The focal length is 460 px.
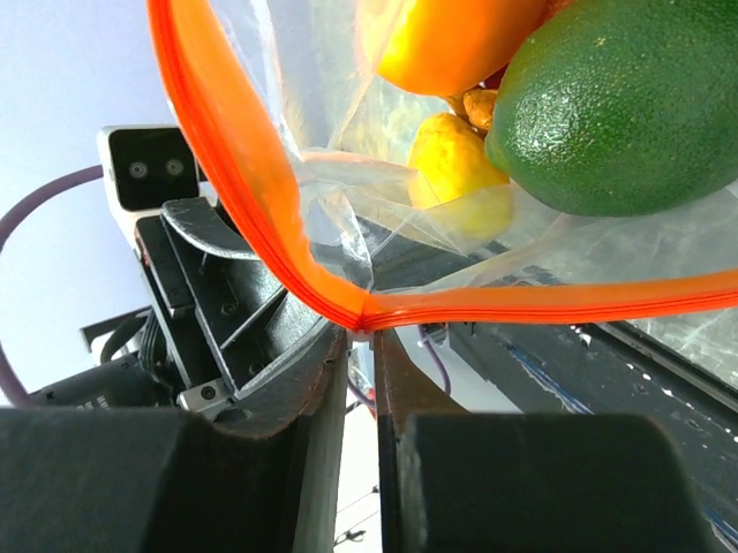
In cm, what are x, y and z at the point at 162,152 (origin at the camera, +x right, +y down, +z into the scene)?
(-11.1, -6.3, 23.2)

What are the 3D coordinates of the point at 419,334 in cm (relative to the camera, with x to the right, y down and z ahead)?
(5.1, 7.5, 56.1)

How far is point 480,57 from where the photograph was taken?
17.9 cm

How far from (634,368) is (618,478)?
0.282m

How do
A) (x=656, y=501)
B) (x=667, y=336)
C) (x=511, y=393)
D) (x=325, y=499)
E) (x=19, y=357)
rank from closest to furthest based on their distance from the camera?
(x=656, y=501) → (x=325, y=499) → (x=667, y=336) → (x=511, y=393) → (x=19, y=357)

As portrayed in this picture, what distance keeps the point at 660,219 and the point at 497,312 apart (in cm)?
14.1

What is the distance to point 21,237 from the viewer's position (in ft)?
1.851

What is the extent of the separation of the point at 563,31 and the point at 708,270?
0.479 feet

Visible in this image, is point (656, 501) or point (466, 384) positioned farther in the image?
point (466, 384)

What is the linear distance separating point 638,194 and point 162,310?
0.640 ft

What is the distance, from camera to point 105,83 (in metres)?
0.536

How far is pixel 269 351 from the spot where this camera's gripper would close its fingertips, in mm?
58

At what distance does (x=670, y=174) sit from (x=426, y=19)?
98mm

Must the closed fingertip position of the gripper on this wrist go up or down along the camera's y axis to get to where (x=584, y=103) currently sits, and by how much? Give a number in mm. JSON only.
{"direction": "up", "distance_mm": 68}

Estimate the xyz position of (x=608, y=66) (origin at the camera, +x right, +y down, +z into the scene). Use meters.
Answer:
(0.063, -0.057, 0.122)

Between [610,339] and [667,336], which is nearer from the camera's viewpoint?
[667,336]

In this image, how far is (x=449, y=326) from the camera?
47.8 centimetres

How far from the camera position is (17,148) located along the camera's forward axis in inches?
20.69

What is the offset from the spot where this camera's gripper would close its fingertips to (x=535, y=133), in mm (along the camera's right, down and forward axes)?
(55, -63, -6)

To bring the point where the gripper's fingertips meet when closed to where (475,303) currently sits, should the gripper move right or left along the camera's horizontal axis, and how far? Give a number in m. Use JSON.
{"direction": "right", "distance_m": 0.037}

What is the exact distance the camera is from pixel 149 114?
22.40 inches

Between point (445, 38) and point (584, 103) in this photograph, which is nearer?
point (584, 103)

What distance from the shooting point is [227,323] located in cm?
19.5

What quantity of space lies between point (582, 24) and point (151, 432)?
14.6cm

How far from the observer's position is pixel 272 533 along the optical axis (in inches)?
2.25

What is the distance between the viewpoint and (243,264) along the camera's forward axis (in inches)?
7.54

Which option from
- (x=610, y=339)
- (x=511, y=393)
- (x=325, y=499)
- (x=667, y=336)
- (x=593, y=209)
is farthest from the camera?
(x=511, y=393)
